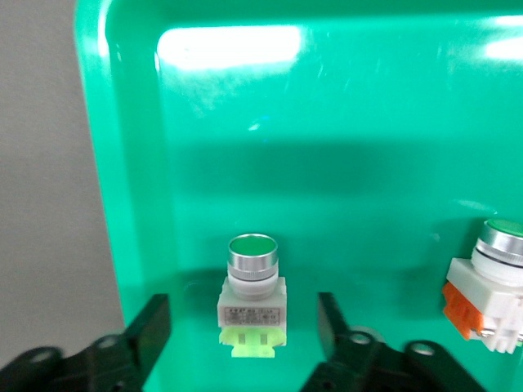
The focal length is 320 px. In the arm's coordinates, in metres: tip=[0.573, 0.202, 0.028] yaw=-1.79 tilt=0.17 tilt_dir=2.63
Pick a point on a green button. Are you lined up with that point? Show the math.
Green button: pixel (252, 304)
Going straight down, the gripper lands at: (244, 315)
Gap right in the picture: about 0.004 m
Gap up in the picture: about 0.006 m
Picture right, in the arm's axes = (cos(yaw), sin(yaw)) = (cos(-1.79), sin(-1.79)) = (-0.217, -0.976)
Picture up, in the arm's axes = (-sin(yaw), cos(yaw)) = (0.976, -0.217)
Move = gap right * picture right + gap up * picture up = 0.004 * (-0.217, -0.976) + 0.006 * (0.976, -0.217) = (0.005, -0.005) m
New position = tip + move = (0.573, 0.202) + (0.005, -0.005) = (0.578, 0.197) m
Length of the move = sqrt(0.005^2 + (-0.005)^2) = 0.007 m
Lined up (within 0.02 m)? 0.007 < 0.02, so yes
